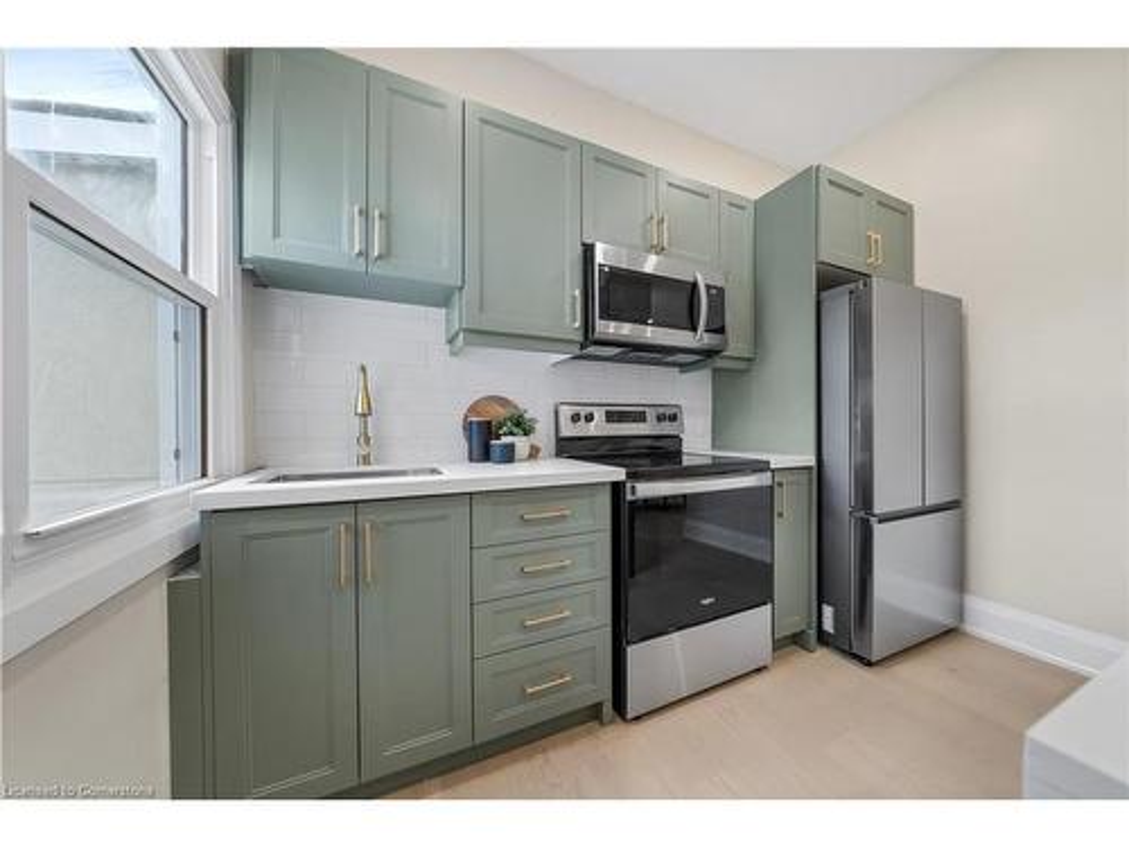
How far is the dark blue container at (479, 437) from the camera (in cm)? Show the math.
Edge pixels: (478, 417), (479, 462)
True span ≈ 18.7 cm
Span in pixels = √((479 − 478)² + (462 − 417)²) = 45 px
Focal length ≈ 420 px
Distance = focal length × true span / span in pixels = 420 × 18.7 / 45 = 174.5 cm
